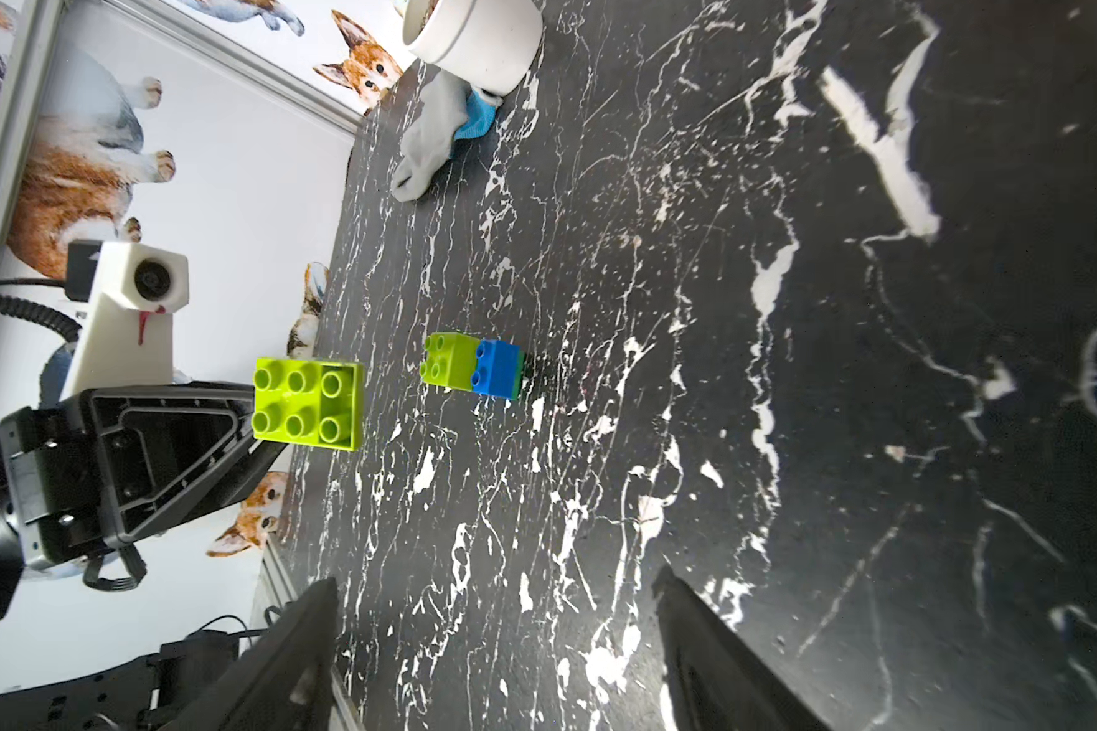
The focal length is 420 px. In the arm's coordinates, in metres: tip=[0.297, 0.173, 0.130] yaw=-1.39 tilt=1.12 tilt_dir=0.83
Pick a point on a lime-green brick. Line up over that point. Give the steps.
Lime-green brick: pixel (306, 392)
Going straight down, the gripper lands at: (737, 568)
Gap right in the image ≈ -0.082 m
Gap up in the image ≈ 0.058 m
Image right, in the arm's axes = (cos(yaw), sin(yaw)) = (cos(-1.39), sin(-1.39)) = (0.180, -0.984)
Image up, in the arm's axes = (-sin(yaw), cos(yaw)) = (0.984, 0.180)
Move = gap right × image right + gap up × image up = -0.082 × (0.180, -0.984) + 0.058 × (0.984, 0.180) = (0.042, 0.091) m
New position = tip + move = (0.297, 0.173) + (0.042, 0.091) = (0.339, 0.264) m
Length of the move = √(0.042² + 0.091²) = 0.100 m
Lined up to begin with (within 0.02 m)? 0.100 ≥ 0.02, so no
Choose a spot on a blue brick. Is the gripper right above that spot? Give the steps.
Blue brick: pixel (501, 358)
Going straight down, the gripper lands at: (737, 568)
Gap right in the image ≈ -0.106 m
Gap up in the image ≈ 0.102 m
Image right, in the arm's axes = (cos(yaw), sin(yaw)) = (cos(-1.39), sin(-1.39)) = (0.180, -0.984)
Image up, in the arm's axes = (-sin(yaw), cos(yaw)) = (0.984, 0.180)
Move = gap right × image right + gap up × image up = -0.106 × (0.180, -0.984) + 0.102 × (0.984, 0.180) = (0.081, 0.123) m
New position = tip + move = (0.297, 0.173) + (0.081, 0.123) = (0.378, 0.296) m
Length of the move = √(0.081² + 0.123²) = 0.147 m
Lined up (within 0.02 m)? 0.147 ≥ 0.02, so no
